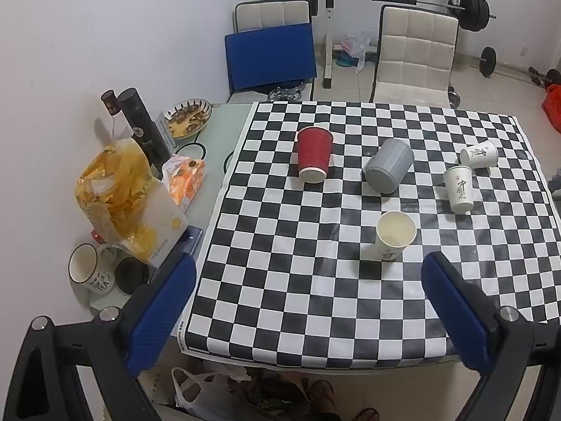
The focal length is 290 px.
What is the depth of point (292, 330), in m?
0.46
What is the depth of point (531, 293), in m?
0.44
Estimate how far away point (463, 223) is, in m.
0.57
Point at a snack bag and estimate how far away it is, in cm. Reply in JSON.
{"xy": [128, 207], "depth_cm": 42.9}
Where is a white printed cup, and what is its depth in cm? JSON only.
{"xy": [90, 267], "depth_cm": 46.1}
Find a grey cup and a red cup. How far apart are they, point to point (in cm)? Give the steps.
Grey cup: pixel (386, 169), depth: about 58.6 cm
Red cup: pixel (314, 139), depth: about 65.2 cm
Offset in the image plane: about 16.5 cm
Depth offset = 65.2 - 58.6 = 6.6 cm
Total distance = sqrt(offset in the image plane^2 + depth offset^2) = sqrt(16.5^2 + 6.6^2) = 17.8 cm
